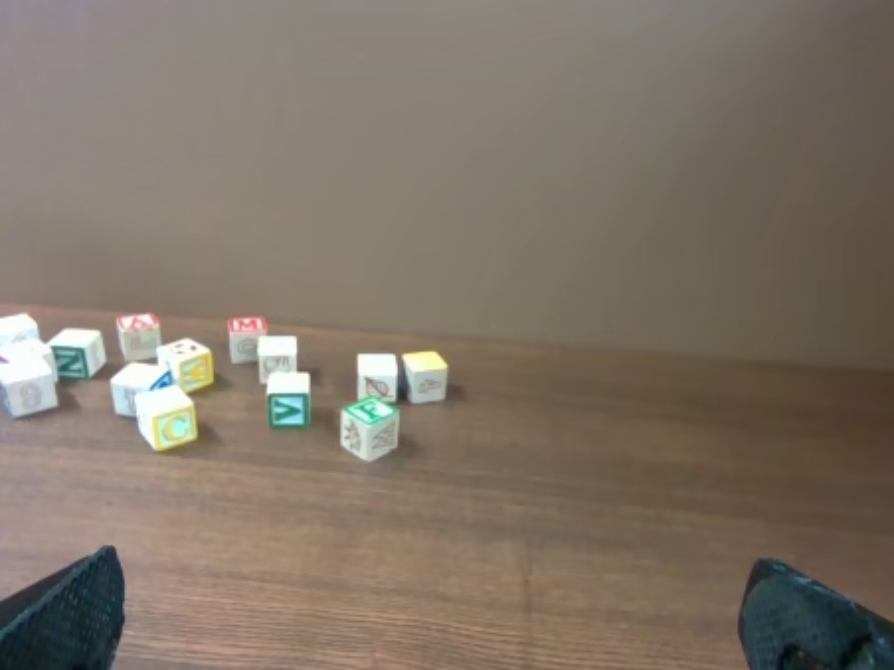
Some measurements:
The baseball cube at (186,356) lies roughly 443 millimetres from the fingertips.
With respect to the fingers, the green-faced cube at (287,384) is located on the left.
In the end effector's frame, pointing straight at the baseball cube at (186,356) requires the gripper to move down.
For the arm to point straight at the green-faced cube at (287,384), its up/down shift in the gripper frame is 144 millimetres down.
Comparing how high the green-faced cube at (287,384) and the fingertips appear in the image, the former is higher.
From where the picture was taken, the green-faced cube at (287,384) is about 470 millimetres away.
